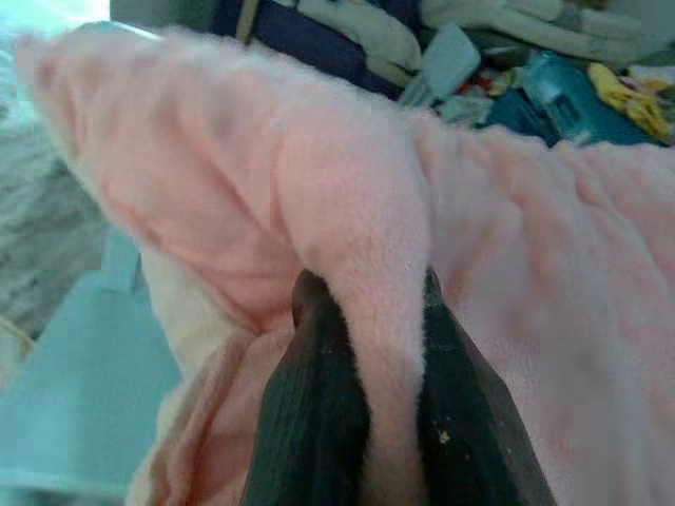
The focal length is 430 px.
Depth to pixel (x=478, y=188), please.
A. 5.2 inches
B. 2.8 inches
A. 5.2 inches
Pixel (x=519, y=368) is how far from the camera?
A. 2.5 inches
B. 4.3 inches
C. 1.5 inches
B. 4.3 inches
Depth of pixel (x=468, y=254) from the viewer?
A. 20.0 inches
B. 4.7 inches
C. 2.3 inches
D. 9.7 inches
B. 4.7 inches
